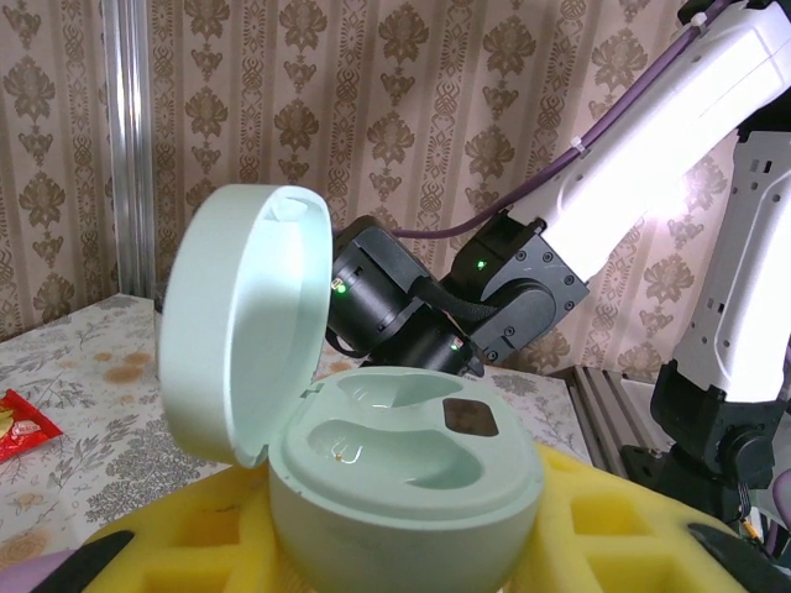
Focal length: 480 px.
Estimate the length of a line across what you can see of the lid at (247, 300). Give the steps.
Actual size ≈ 3.6 cm
Endpoints: (222, 461), (265, 185)
Size in the image = √((265 − 222)² + (461 − 185)²) = 279 px
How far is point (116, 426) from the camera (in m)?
0.464
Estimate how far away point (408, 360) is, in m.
0.298
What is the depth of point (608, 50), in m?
0.609
